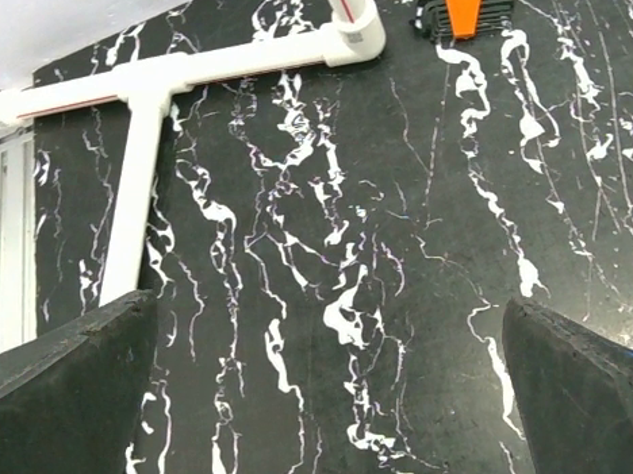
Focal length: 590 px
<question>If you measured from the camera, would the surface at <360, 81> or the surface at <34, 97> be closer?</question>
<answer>surface at <360, 81></answer>
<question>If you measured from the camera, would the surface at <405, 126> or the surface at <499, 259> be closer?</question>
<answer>surface at <499, 259></answer>
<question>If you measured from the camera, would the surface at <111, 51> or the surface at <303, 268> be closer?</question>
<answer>surface at <303, 268></answer>
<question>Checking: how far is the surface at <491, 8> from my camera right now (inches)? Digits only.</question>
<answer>17.5</answer>
